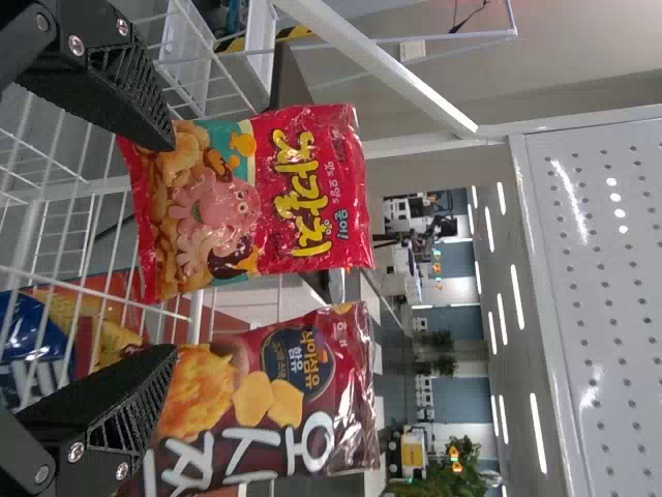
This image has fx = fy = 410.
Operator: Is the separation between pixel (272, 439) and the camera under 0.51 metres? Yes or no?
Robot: yes
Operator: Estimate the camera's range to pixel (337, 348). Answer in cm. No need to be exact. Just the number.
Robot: 38
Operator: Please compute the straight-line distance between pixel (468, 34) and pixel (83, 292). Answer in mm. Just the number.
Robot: 1789
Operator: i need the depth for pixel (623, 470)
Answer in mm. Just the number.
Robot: 300
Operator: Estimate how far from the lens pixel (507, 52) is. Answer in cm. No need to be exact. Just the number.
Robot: 179
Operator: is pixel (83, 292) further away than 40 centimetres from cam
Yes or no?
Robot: no
